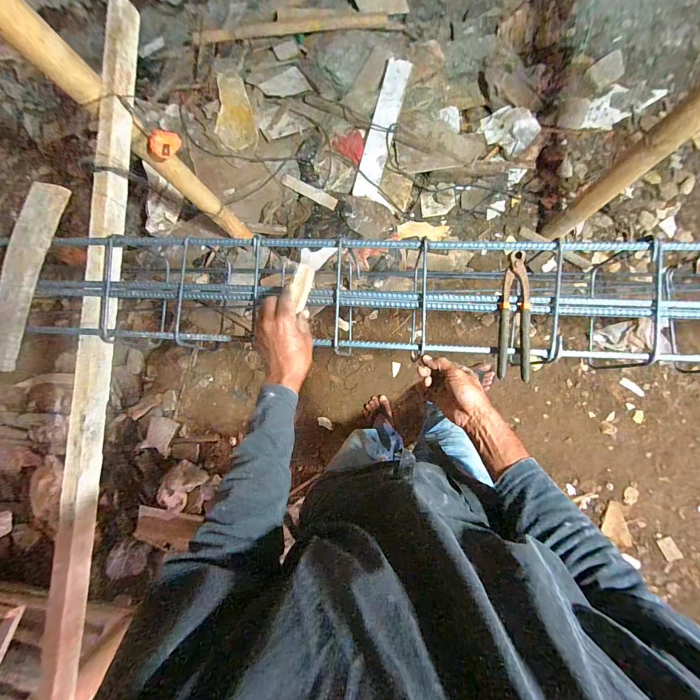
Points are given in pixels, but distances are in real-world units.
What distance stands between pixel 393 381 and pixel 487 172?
0.96 metres

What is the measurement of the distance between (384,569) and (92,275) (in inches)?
29.63

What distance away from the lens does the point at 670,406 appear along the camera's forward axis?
1130 millimetres

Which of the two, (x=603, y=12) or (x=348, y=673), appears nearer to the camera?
(x=348, y=673)

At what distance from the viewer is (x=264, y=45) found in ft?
4.72

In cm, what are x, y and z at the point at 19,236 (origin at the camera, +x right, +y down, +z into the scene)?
(-61.4, -21.0, 59.4)

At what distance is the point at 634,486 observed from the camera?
3.688 ft

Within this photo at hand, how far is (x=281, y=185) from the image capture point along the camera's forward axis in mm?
1358

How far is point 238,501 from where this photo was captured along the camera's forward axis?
381mm

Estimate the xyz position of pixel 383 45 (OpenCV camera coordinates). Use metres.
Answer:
(0.143, -1.317, 1.382)

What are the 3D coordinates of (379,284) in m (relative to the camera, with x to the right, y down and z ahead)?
(0.130, -0.285, 1.390)

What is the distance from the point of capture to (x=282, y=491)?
1.368ft

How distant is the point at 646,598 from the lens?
1.024 ft

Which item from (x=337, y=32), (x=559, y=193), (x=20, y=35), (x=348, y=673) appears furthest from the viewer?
(x=337, y=32)

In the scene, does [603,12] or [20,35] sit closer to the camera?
[20,35]

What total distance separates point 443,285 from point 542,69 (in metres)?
0.93

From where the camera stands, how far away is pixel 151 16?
1496mm

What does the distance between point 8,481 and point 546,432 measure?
7.843 feet

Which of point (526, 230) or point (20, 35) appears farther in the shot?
point (526, 230)

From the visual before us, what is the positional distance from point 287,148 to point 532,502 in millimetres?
1475

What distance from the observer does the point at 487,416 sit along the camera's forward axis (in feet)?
1.55

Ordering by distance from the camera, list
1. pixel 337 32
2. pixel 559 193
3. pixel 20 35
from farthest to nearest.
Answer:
pixel 337 32 → pixel 559 193 → pixel 20 35

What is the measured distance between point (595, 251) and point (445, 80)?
95.7 cm
